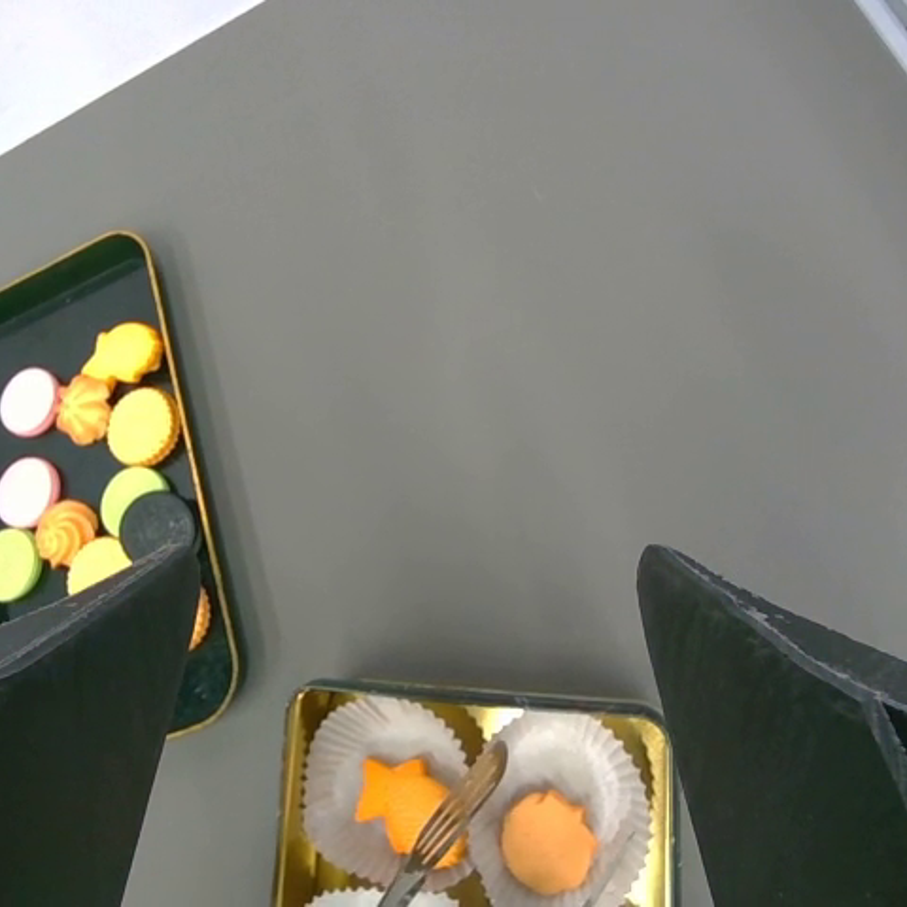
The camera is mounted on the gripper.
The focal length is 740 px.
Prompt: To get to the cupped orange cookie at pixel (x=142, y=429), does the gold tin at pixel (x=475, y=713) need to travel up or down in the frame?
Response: Up

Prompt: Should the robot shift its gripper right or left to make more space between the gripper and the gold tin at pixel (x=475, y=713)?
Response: Left

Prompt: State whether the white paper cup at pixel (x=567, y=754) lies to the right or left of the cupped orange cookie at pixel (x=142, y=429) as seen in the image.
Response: Right

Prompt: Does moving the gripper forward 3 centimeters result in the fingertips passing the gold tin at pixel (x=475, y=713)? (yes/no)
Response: No

